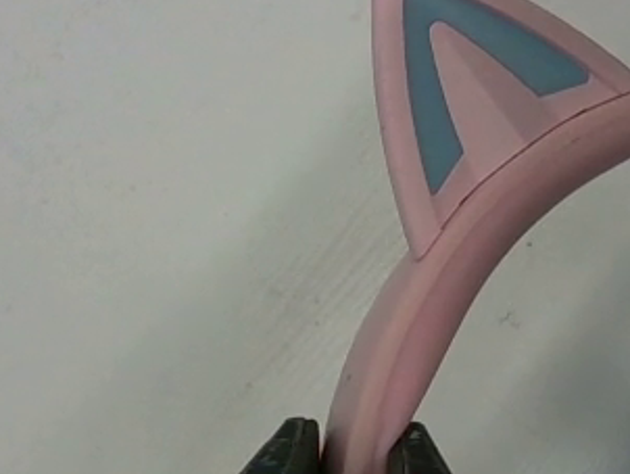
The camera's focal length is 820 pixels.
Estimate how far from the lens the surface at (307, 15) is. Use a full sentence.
The camera is separated from the surface at (307, 15) by 42.5 cm.
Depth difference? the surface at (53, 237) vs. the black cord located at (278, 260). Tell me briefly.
I can't spot any black cord.
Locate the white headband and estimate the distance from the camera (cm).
I don't see a white headband.
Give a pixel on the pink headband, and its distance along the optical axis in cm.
(549, 151), 13.9 cm
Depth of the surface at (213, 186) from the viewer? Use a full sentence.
From the look of it, the surface at (213, 186) is 40.5 cm from the camera.
